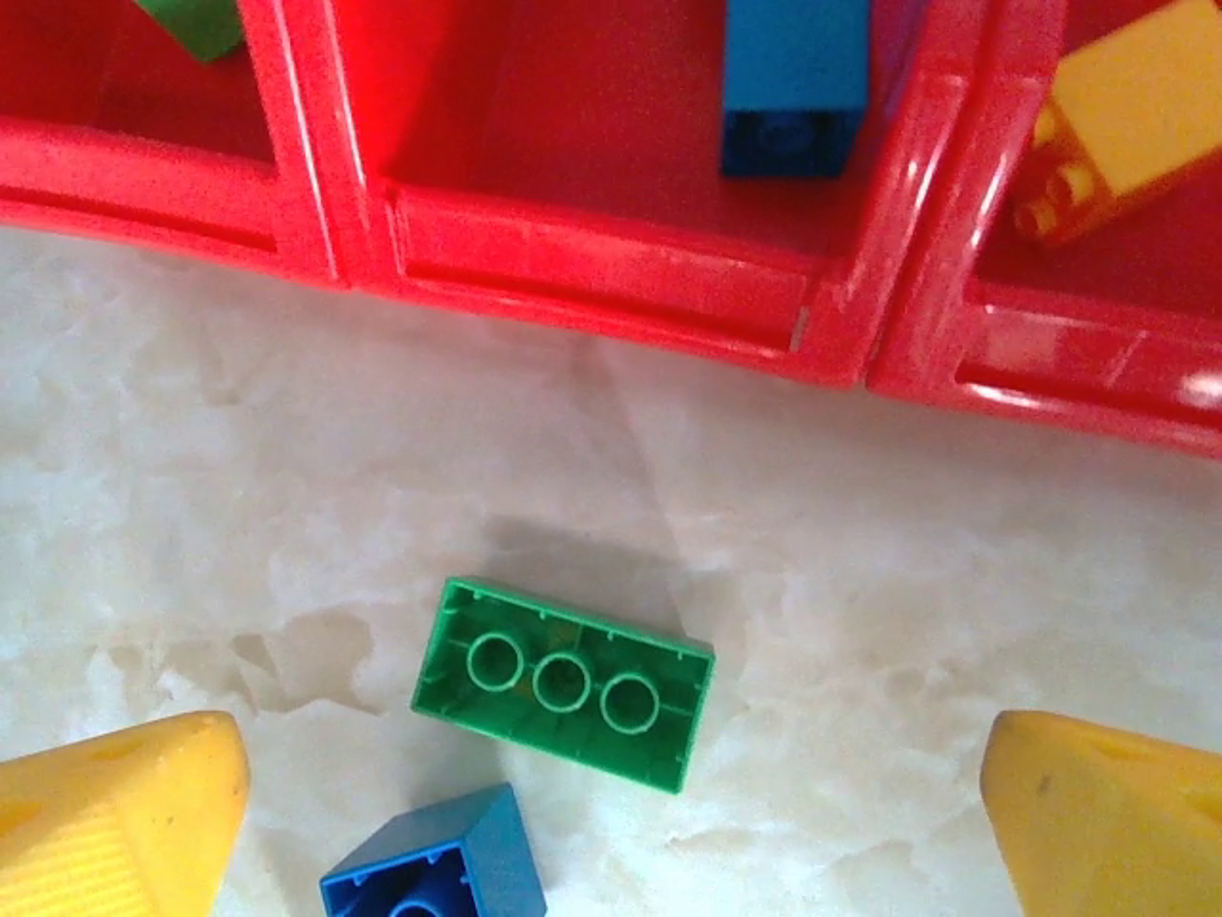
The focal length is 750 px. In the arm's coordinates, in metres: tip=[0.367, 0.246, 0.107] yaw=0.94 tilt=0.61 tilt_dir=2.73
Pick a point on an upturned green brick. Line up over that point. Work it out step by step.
Upturned green brick: pixel (564, 682)
Spot straight below the gripper: (666, 668)
Gap right in the image ≈ -0.024 m
Gap up in the image ≈ -0.003 m
Image right, in the arm's axes = (cos(yaw), sin(yaw)) = (cos(0.94), sin(0.94)) = (0.590, 0.808)
Image up, in the arm's axes = (-sin(yaw), cos(yaw)) = (-0.808, 0.590)
Move = gap right × image right + gap up × image up = -0.024 × (0.590, 0.808) + (-0.003) × (-0.808, 0.590) = (-0.012, -0.021) m
New position = tip + move = (0.367, 0.246) + (-0.012, -0.021) = (0.355, 0.225) m
Length of the move = √((-0.012)² + (-0.021)²) = 0.024 m
Lined up before moving (within 0.02 m)? 0.024 ≥ 0.02, so no
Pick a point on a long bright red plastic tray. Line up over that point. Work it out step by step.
Long bright red plastic tray: pixel (611, 258)
Spot straight below the gripper: (666, 668)
Gap right in the image ≈ -0.009 m
Gap up in the image ≈ 0.089 m
Image right, in the arm's axes = (cos(yaw), sin(yaw)) = (cos(0.94), sin(0.94)) = (0.590, 0.808)
Image up, in the arm's axes = (-sin(yaw), cos(yaw)) = (-0.808, 0.590)
Move = gap right × image right + gap up × image up = -0.009 × (0.590, 0.808) + 0.089 × (-0.808, 0.590) = (-0.077, 0.045) m
New position = tip + move = (0.367, 0.246) + (-0.077, 0.045) = (0.290, 0.291) m
Length of the move = √((-0.077)² + 0.045²) = 0.089 m
Lined up before moving (within 0.02 m)? 0.089 ≥ 0.02, so no
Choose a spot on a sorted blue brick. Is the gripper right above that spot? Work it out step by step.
Sorted blue brick: pixel (793, 88)
Spot straight below the gripper: (666, 668)
Gap right in the image ≈ 0.031 m
Gap up in the image ≈ 0.128 m
Image right, in the arm's axes = (cos(yaw), sin(yaw)) = (cos(0.94), sin(0.94)) = (0.590, 0.808)
Image up, in the arm's axes = (-sin(yaw), cos(yaw)) = (-0.808, 0.590)
Move = gap right × image right + gap up × image up = 0.031 × (0.590, 0.808) + 0.128 × (-0.808, 0.590) = (-0.085, 0.101) m
New position = tip + move = (0.367, 0.246) + (-0.085, 0.101) = (0.282, 0.347) m
Length of the move = √((-0.085)² + 0.101²) = 0.132 m
Lined up (within 0.02 m)? 0.132 ≥ 0.02, so no
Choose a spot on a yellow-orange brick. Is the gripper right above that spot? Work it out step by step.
Yellow-orange brick: pixel (1127, 115)
Spot straight below the gripper: (666, 668)
Gap right in the image ≈ 0.100 m
Gap up in the image ≈ 0.116 m
Image right, in the arm's axes = (cos(yaw), sin(yaw)) = (cos(0.94), sin(0.94)) = (0.590, 0.808)
Image up, in the arm's axes = (-sin(yaw), cos(yaw)) = (-0.808, 0.590)
Move = gap right × image right + gap up × image up = 0.100 × (0.590, 0.808) + 0.116 × (-0.808, 0.590) = (-0.035, 0.149) m
New position = tip + move = (0.367, 0.246) + (-0.035, 0.149) = (0.332, 0.395) m
Length of the move = √((-0.035)² + 0.149²) = 0.153 m
Lined up (within 0.02 m)? 0.153 ≥ 0.02, so no
